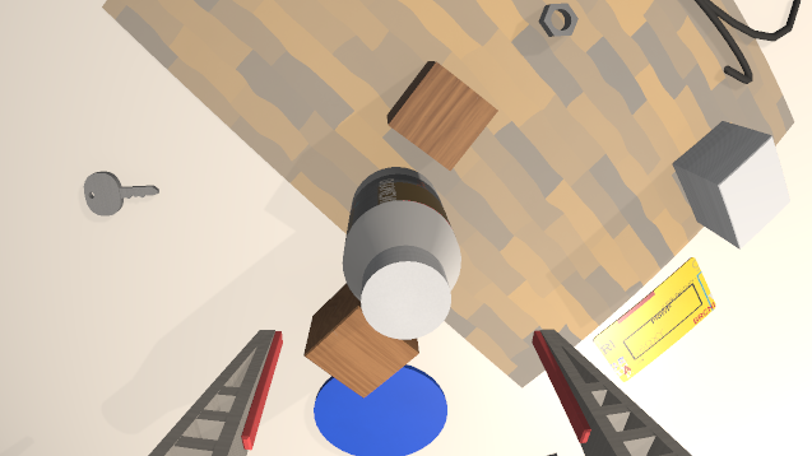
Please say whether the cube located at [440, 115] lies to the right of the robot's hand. Yes.
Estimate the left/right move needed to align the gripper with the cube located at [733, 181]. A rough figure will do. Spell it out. Seven inches right.
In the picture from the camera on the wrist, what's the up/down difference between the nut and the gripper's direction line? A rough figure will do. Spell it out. Four inches up.
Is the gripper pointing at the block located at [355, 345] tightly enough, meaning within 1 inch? No.
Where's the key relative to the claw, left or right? Left.
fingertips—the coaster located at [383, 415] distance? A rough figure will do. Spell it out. Seven inches.
